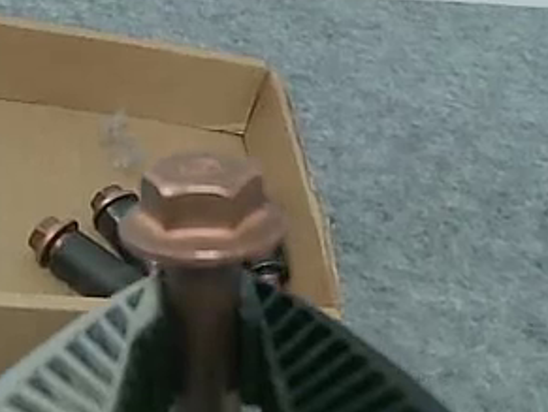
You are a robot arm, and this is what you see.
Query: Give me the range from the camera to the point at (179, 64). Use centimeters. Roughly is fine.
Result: approx. 39 cm
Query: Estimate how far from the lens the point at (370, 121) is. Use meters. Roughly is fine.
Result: approx. 0.46 m
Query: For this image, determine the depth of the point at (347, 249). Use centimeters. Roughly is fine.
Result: approx. 38 cm
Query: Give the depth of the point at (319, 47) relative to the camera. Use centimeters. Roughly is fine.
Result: approx. 50 cm
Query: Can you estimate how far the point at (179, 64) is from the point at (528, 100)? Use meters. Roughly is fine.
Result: approx. 0.23 m
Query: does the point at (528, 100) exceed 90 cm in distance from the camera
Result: no
